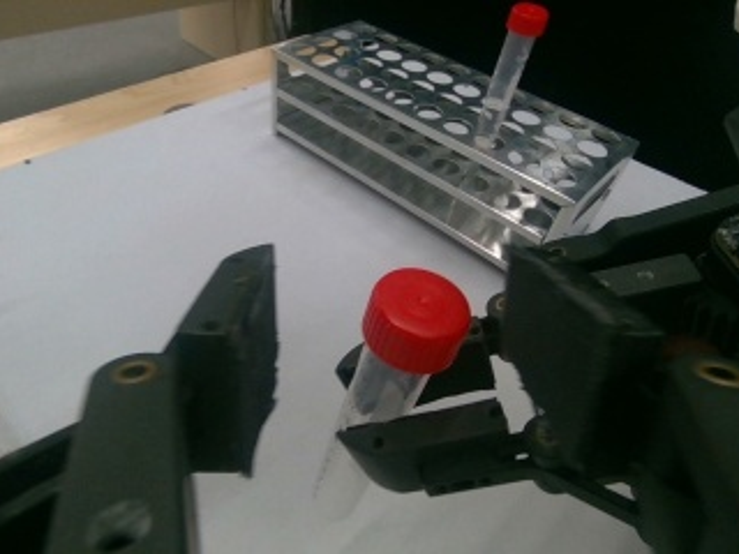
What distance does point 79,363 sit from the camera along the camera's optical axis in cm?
24.5

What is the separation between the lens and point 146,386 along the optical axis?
0.065 meters

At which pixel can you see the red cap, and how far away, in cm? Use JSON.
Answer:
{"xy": [414, 317], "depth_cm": 10.7}

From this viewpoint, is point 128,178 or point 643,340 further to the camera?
point 128,178

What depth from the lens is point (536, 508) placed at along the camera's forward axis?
0.230 m

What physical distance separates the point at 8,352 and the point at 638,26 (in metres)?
0.911

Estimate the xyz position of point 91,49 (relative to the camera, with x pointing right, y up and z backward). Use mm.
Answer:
(-1122, 917, -1943)

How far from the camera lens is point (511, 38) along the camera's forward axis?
0.302 metres

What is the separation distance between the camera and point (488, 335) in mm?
151

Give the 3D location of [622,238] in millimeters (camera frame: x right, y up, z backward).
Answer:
(72, 11, -147)

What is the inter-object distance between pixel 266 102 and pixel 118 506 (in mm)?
450

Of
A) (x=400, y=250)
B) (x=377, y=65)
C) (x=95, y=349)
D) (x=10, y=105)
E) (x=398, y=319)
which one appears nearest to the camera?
(x=398, y=319)

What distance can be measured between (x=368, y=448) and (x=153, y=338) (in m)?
0.185

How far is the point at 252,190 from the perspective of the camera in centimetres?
36.2

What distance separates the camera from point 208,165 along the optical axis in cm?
37.7

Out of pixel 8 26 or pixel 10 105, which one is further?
pixel 10 105

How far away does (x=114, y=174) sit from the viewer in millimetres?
353

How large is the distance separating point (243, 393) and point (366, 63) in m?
0.338
